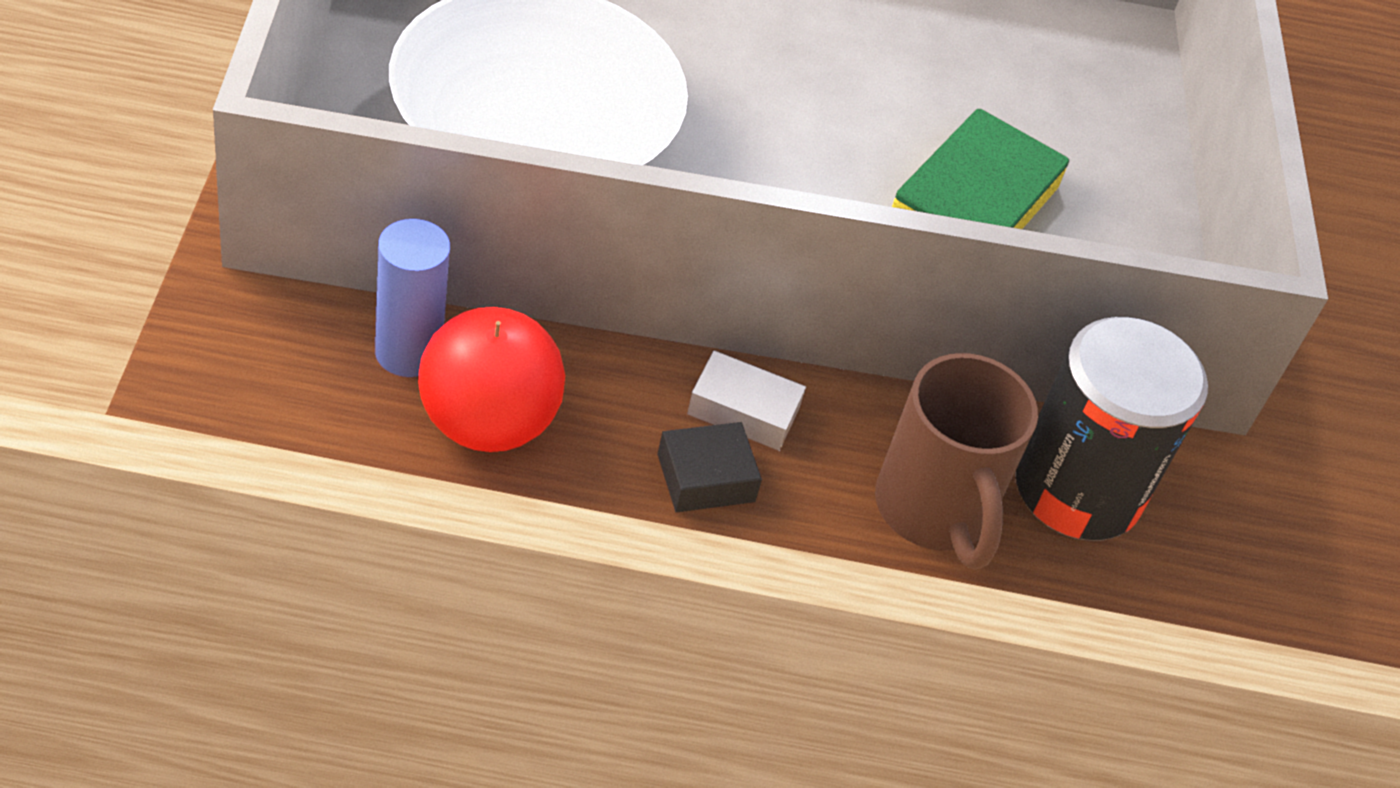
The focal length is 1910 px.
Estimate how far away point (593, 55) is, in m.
1.208
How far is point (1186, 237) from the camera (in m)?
1.215
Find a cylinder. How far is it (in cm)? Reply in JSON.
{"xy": [410, 293], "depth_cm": 99.8}
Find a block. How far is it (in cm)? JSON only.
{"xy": [746, 399], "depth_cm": 105.3}
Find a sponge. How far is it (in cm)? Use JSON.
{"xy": [985, 175], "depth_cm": 118.5}
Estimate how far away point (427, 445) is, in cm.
102.4
